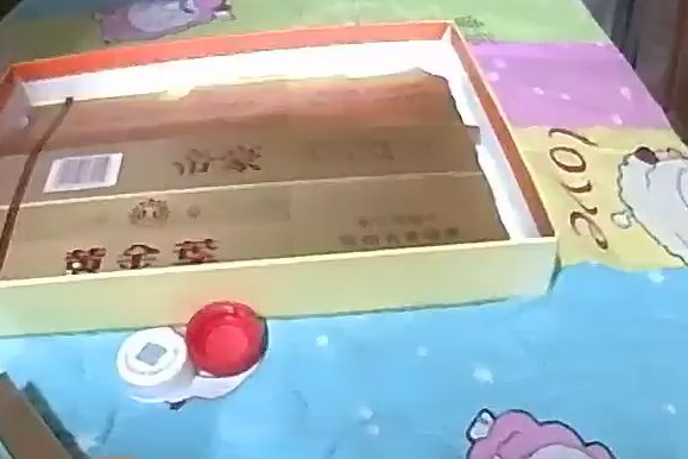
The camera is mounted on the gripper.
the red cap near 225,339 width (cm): 3
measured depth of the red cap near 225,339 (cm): 30
